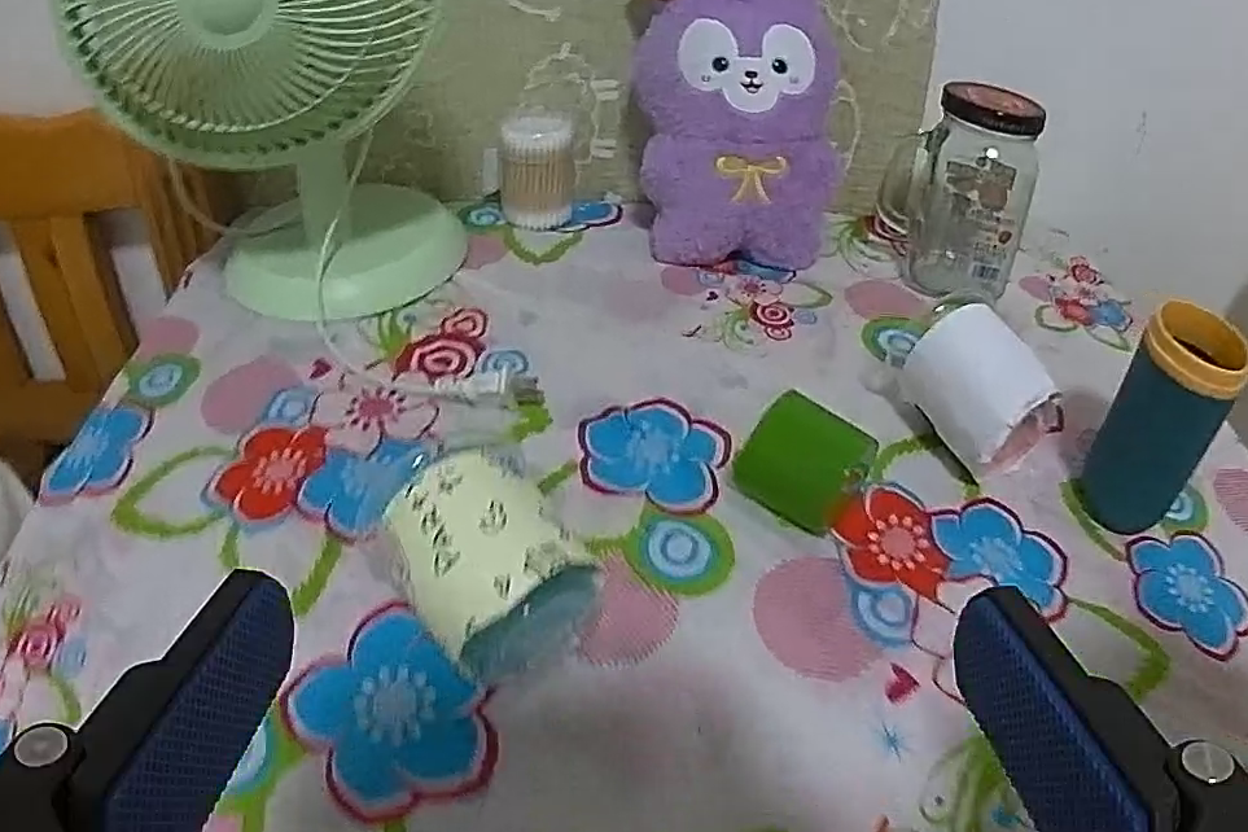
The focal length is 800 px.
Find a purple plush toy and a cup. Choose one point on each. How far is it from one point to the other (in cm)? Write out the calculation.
Purple plush toy: at (736, 64), depth ≈ 48.4 cm
Cup: at (1190, 367), depth ≈ 28.2 cm
Difference across the image ≈ 25.7 cm
Depth difference = 48.4 − 28.2 = 20.2 cm
Distance = √(difference across the image² + depth difference²) = √(25.7² + 20.2²) = 32.7 cm
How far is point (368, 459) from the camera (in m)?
0.373
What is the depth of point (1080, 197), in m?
0.625
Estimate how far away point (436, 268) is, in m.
0.509
